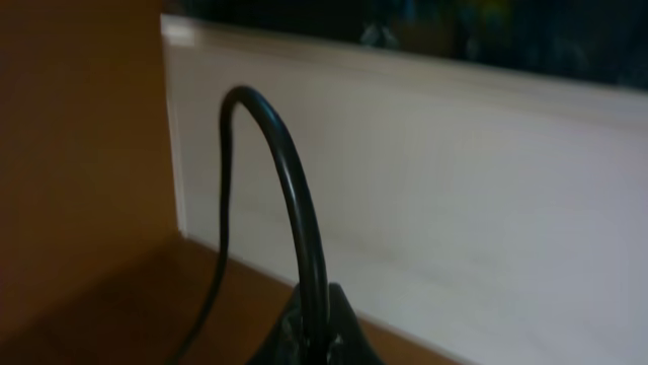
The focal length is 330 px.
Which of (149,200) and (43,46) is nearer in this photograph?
(43,46)

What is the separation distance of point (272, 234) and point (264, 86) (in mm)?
241

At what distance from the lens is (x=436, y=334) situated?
483mm

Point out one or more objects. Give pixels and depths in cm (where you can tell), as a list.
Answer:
- thick black wire (294, 192)
- white wall (456, 184): 40.2 cm

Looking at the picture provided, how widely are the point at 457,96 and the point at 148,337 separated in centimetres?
50.3

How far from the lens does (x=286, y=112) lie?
471 mm

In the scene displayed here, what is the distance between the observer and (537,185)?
36.5cm

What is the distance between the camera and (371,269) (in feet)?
1.63

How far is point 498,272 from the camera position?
16.30 inches

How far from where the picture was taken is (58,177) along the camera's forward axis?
1.399ft

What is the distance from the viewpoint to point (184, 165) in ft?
1.95

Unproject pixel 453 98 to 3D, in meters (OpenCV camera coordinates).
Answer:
(0.146, -0.096, 0.374)

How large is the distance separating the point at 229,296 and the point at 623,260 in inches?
20.45

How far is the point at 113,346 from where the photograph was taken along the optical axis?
0.43 metres

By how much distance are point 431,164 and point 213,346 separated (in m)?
0.38

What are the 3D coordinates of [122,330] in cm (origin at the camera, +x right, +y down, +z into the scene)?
(-28.0, 20.2, 44.9)

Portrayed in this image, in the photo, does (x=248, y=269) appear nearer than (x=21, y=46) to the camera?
No

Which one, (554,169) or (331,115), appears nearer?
(554,169)
